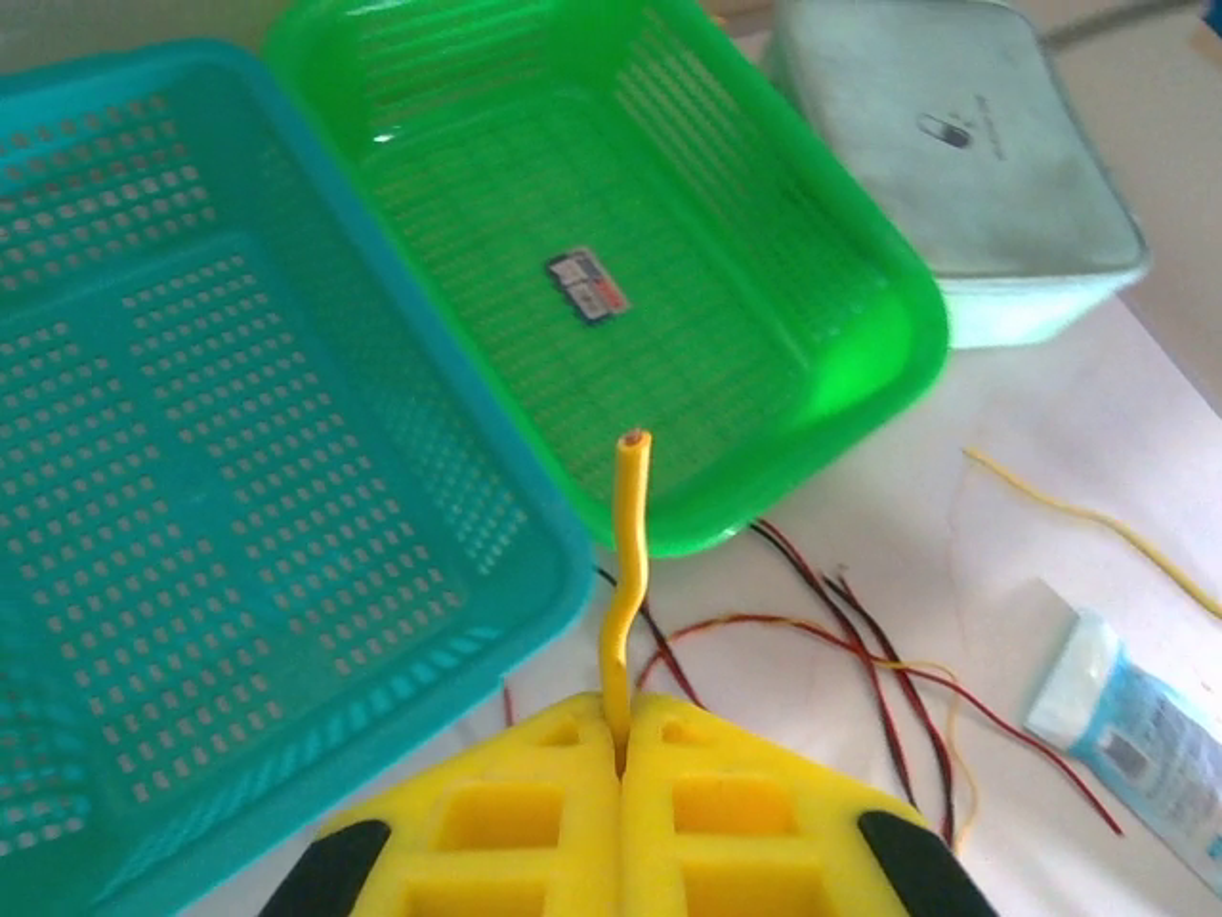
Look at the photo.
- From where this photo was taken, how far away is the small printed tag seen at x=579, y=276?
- I'd estimate 49.0 cm.
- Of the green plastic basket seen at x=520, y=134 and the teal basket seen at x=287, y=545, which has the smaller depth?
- The teal basket is closest.
